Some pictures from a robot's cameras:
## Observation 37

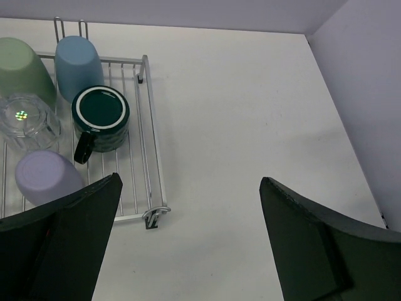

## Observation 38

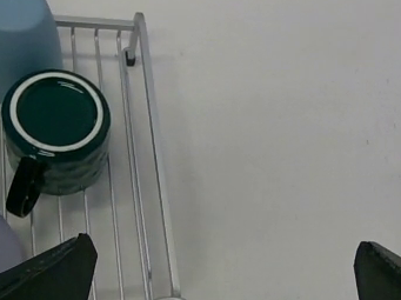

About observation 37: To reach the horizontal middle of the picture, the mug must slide right.
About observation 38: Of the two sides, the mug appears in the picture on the left.
